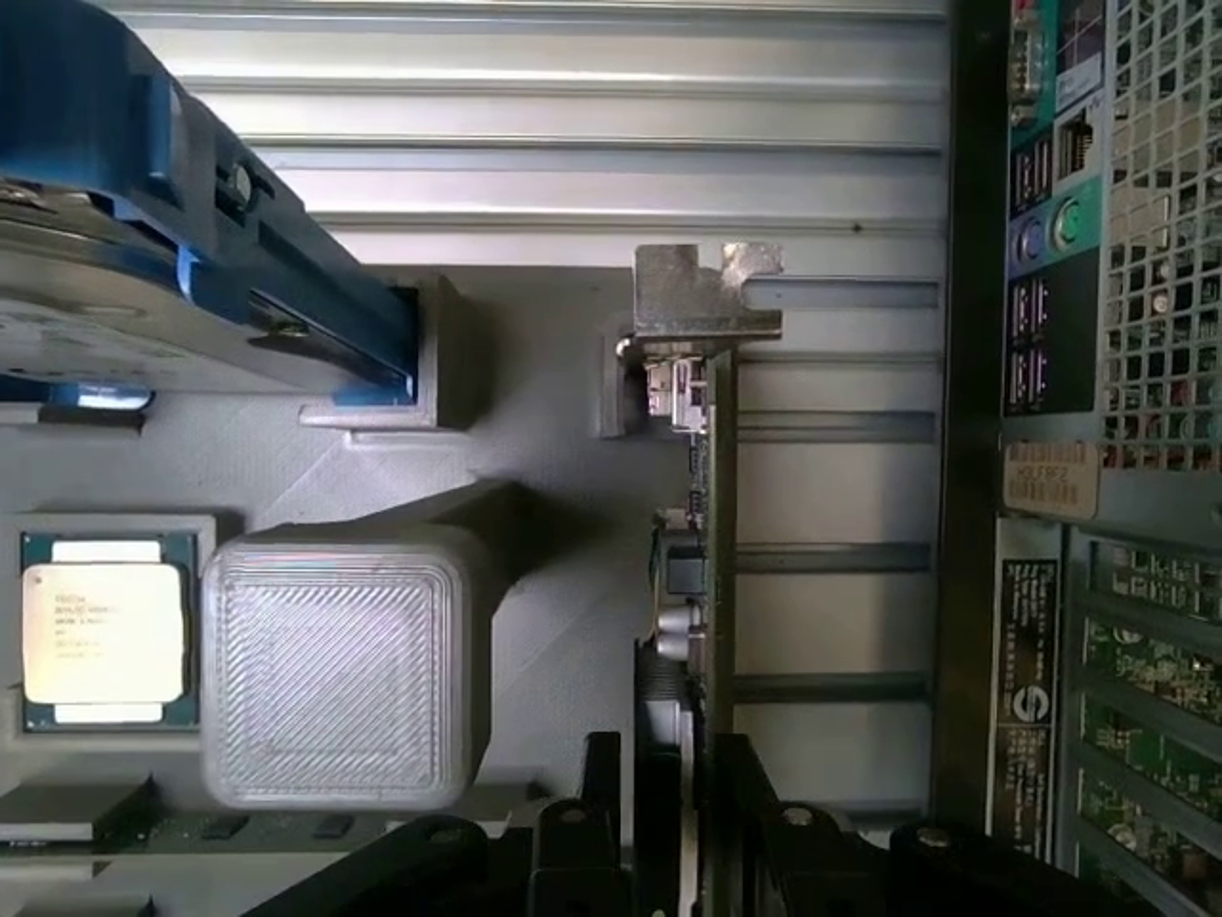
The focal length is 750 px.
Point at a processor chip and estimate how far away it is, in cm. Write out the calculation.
Position in the image: (104, 629)
Edge pixels: (104, 564), (104, 703)
Apparent span = 703 - 564 = 139 px
True span ~ 3.8 cm
Depth = focal length * true span / apparent span = 750 * 3.8 / 139 = 20.5 cm
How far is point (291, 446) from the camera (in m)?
0.215
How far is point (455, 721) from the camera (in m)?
0.077
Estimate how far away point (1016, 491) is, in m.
0.199
